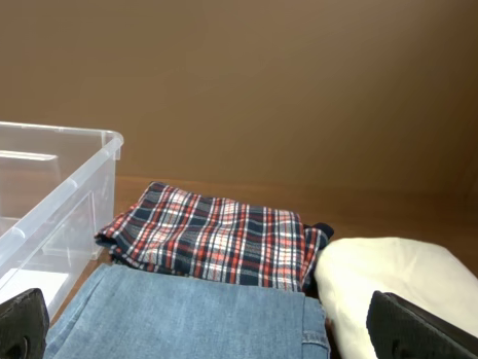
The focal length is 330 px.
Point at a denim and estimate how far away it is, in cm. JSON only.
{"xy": [147, 320], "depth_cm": 27.9}
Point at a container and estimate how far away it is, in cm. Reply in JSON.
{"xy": [3, 184], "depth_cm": 47.1}
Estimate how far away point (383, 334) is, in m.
0.088
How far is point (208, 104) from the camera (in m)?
0.571
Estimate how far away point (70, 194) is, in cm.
28.1
